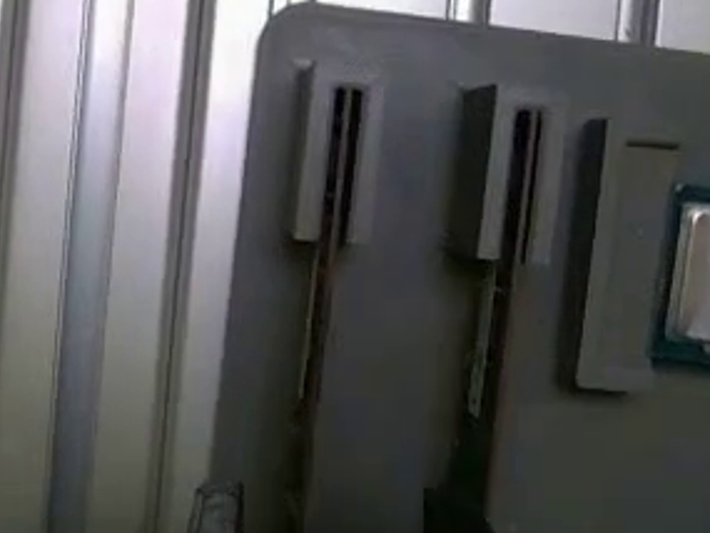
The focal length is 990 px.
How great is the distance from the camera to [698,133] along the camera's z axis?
8.59 inches

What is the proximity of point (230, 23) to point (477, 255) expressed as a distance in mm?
72

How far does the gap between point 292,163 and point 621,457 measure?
9.7 cm

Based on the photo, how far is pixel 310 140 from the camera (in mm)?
186

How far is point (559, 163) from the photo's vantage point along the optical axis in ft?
0.633

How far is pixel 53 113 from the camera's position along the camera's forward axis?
0.203 m

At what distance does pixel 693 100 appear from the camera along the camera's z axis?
21.8cm

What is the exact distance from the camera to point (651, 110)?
0.707 ft

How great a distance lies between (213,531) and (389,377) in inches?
3.12

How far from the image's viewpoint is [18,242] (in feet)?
0.671

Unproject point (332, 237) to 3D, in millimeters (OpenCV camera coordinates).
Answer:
(-5, -6, 194)

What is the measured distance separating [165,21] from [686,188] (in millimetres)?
115

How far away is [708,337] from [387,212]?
0.235 ft

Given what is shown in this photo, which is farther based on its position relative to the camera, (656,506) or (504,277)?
(656,506)

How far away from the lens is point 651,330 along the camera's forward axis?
0.212 meters

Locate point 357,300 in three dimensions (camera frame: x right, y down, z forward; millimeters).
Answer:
(0, 7, 210)

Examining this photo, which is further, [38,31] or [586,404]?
[586,404]

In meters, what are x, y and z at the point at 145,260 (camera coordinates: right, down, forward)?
(-0.045, -0.001, 0.209)

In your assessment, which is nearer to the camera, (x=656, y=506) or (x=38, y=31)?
(x=38, y=31)

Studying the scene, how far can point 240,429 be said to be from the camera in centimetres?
21.0
